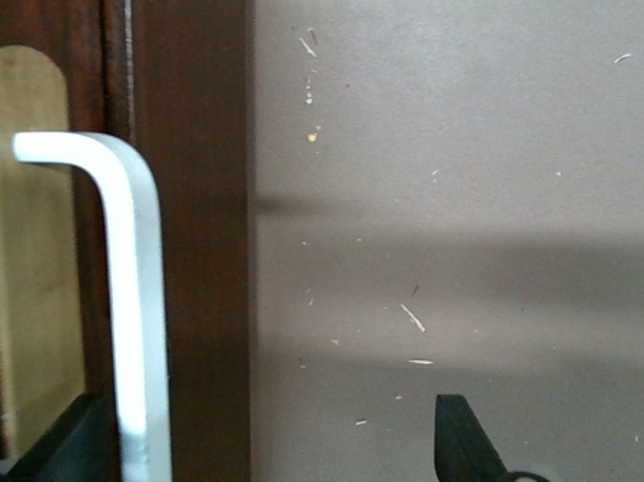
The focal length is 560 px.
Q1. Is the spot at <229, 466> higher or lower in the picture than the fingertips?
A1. In the picture, the spot at <229, 466> appears lower than the fingertips.

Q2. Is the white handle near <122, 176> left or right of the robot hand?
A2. Going by the photo, left.

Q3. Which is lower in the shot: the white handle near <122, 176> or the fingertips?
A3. In the shot, the fingertips appear lower than the white handle near <122, 176>.

